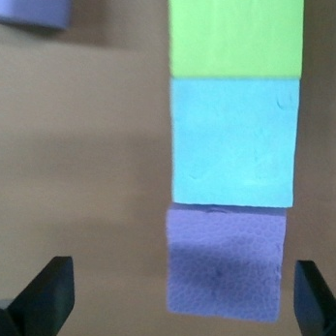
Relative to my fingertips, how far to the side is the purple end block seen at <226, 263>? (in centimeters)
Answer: Right 1.9 cm.
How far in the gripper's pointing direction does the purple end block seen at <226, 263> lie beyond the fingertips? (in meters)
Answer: 0.019 m.
